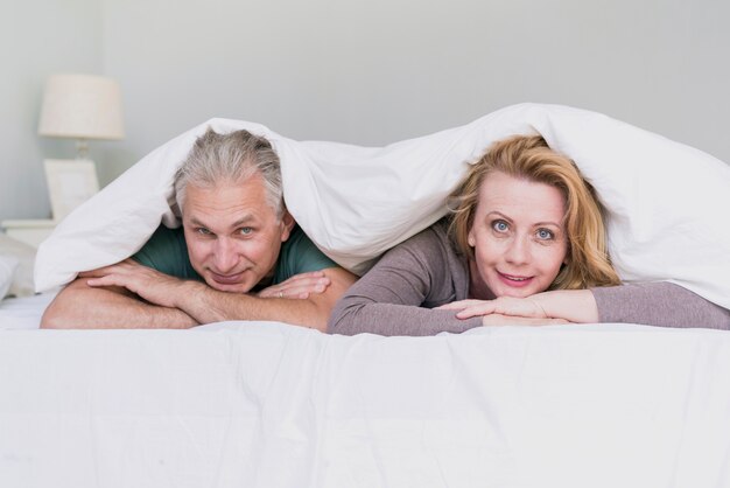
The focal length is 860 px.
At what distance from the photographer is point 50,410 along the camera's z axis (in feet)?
3.99

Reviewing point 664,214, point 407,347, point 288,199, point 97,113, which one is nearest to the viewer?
point 407,347

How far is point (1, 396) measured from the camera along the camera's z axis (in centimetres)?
123

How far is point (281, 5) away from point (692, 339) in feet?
12.3

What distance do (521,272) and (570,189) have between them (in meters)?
0.18

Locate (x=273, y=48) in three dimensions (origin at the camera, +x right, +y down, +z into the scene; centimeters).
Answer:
(-48, -103, 453)

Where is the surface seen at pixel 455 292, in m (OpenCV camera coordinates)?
(0.18, 0.09, 1.68)

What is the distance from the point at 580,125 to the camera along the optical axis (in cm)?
143

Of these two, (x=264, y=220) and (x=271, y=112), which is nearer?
(x=264, y=220)

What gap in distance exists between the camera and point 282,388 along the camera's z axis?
1157 millimetres

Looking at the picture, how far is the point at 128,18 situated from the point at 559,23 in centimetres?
235

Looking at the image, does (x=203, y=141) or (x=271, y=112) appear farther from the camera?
(x=271, y=112)

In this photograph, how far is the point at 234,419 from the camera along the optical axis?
116cm

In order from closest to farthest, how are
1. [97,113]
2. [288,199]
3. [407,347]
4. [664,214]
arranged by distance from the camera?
[407,347] → [664,214] → [288,199] → [97,113]

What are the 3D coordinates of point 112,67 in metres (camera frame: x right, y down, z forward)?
(-1.41, -0.98, 4.80)

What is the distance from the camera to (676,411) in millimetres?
1095

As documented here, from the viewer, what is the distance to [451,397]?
1.12 m

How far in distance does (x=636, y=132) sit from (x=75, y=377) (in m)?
0.96

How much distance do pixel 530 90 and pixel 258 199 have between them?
2.60m

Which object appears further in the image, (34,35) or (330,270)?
(34,35)

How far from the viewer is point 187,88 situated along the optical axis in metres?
4.70

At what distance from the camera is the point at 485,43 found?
417cm

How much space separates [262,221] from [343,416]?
28.4 inches
